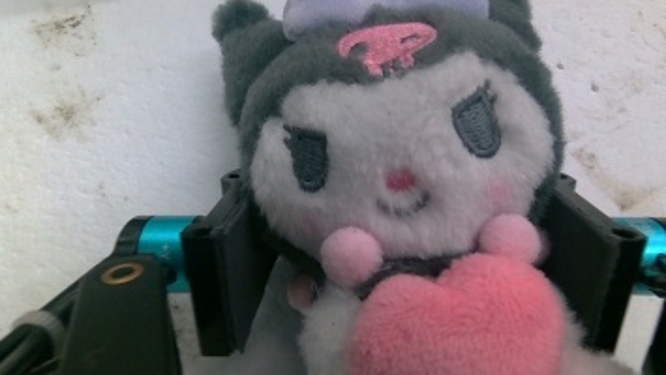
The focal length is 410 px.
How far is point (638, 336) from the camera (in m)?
0.095
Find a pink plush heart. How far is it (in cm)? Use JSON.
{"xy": [454, 345], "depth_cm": 5.5}
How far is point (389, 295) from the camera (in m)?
0.060
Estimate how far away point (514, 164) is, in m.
0.073
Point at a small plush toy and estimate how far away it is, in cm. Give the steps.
Position in the image: (393, 107)
Edge pixels: (288, 245), (559, 168)
Span in pixels = sqrt((559 - 288)^2 + (245 - 168)^2) = 282 px
Physical span: about 5.3 cm
Depth = focal length * physical span / span in pixels = 410 * 5.3 / 282 = 7.7 cm
